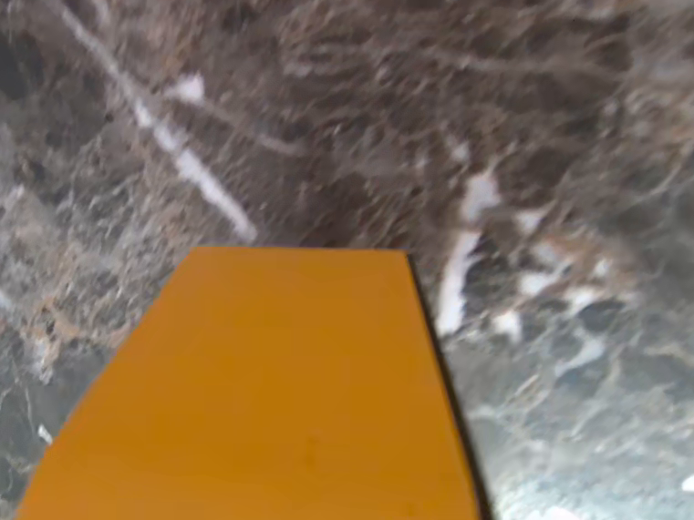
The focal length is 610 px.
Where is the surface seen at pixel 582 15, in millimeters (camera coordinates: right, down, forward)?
(46, -46, 145)

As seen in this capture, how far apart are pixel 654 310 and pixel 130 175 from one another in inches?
5.35

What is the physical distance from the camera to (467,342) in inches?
6.32

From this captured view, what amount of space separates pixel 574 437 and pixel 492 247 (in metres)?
0.047

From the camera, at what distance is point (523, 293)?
0.156 meters

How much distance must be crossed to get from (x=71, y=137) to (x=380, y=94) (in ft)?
0.306

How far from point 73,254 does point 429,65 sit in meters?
0.117

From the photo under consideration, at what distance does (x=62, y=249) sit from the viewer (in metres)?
0.187

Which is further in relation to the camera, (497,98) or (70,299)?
(70,299)

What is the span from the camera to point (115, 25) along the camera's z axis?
0.558 ft

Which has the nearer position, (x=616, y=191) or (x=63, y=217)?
(x=616, y=191)

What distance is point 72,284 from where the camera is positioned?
0.615 ft

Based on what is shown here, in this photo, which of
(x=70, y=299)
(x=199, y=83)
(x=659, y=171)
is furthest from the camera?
(x=70, y=299)

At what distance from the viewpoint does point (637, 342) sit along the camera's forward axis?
0.152 meters

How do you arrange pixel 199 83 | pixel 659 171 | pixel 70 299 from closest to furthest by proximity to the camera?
pixel 659 171
pixel 199 83
pixel 70 299

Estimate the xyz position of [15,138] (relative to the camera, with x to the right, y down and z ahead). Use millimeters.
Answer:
(-106, -37, 184)

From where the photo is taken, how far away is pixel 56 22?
0.571 feet

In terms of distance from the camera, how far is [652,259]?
0.149 m

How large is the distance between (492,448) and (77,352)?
0.130m

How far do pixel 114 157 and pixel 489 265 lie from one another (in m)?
0.108

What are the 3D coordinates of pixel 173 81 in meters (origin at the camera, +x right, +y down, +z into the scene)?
(-0.049, -0.046, 0.168)

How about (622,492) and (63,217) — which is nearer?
(622,492)

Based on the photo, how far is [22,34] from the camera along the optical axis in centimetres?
17.7
